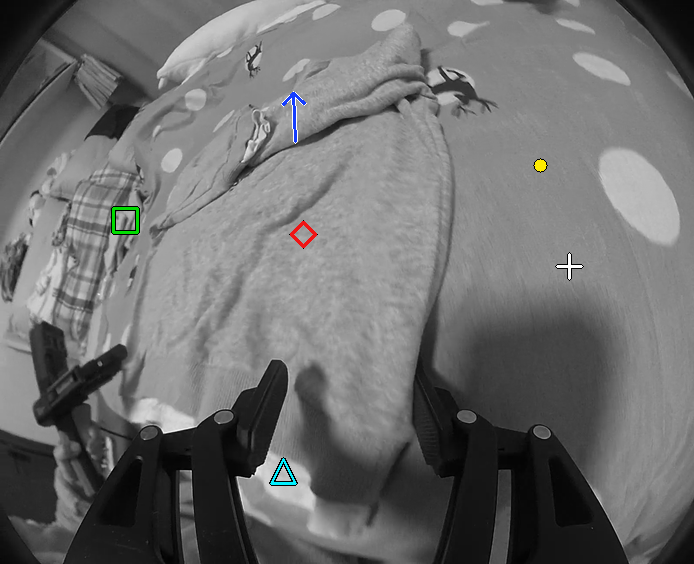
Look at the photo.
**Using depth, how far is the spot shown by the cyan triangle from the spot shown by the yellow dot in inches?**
8.5 in

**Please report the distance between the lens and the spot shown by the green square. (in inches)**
19.3 in

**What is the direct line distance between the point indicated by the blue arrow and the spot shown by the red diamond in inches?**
9.1 in

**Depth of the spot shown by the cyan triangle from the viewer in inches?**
4.5 in

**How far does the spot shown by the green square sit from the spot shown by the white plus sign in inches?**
31.4 in

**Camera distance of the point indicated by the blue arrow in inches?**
10.1 in

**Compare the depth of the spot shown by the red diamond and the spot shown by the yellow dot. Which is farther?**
the spot shown by the red diamond

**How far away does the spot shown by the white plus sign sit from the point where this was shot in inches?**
3.5 in

